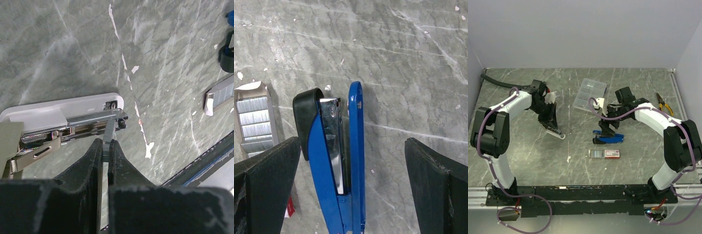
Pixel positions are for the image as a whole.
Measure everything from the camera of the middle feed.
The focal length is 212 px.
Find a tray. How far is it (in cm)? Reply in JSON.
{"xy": [254, 122], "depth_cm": 21.6}
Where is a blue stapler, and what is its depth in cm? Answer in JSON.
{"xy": [327, 146], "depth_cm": 19.8}
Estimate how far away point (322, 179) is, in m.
0.199
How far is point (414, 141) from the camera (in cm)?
13.1
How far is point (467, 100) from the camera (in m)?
0.207
